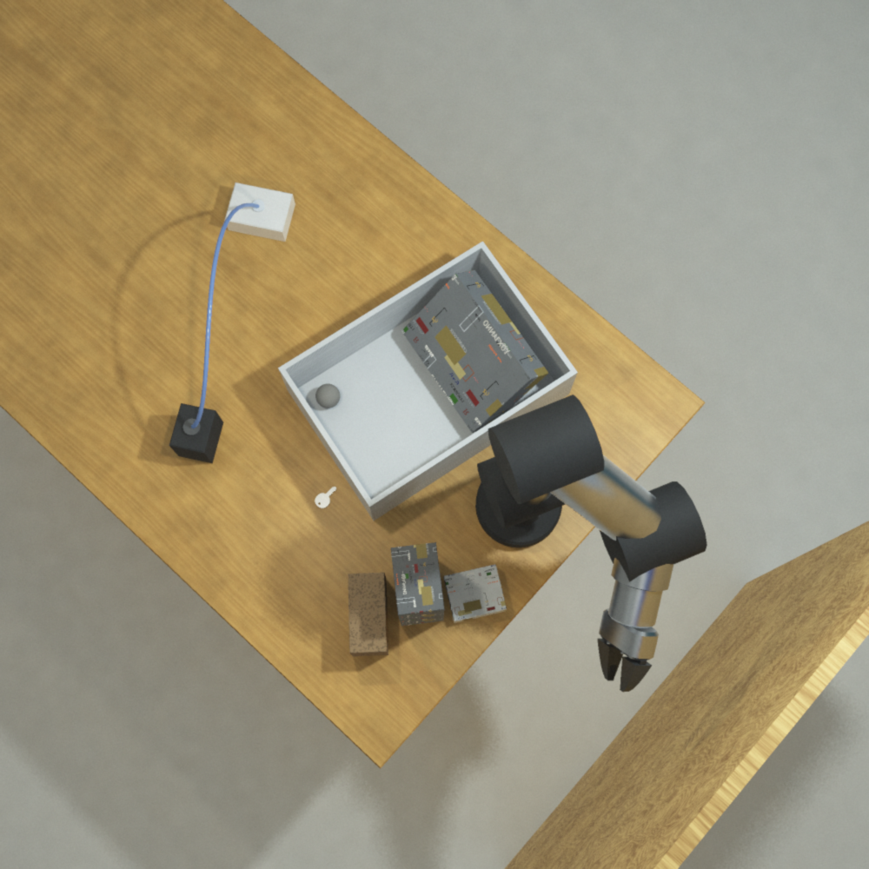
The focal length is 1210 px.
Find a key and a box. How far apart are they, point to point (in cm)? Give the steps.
Key: at (324, 498), depth ≈ 192.6 cm
Box: at (474, 350), depth ≈ 187.9 cm
Offset in the image plane ≈ 33.2 cm
Depth offset = 192.6 - 187.9 = 4.7 cm
Straight-line distance = √(offset in the image plane² + depth offset²) = √(33.2² + 4.7²) = 33.5 cm
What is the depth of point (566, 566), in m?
2.636
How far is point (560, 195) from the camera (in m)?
2.853
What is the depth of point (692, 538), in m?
1.582
